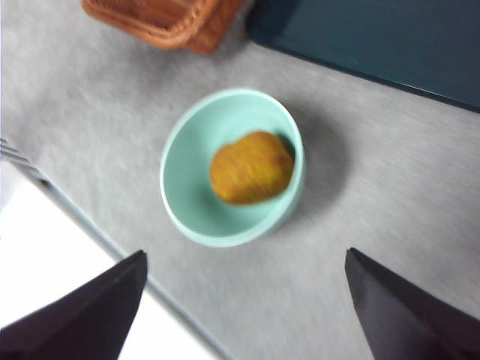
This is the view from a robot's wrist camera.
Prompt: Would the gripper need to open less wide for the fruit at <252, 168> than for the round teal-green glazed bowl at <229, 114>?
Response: Yes

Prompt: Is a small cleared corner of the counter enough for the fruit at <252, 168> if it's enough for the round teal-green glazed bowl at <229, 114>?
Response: Yes

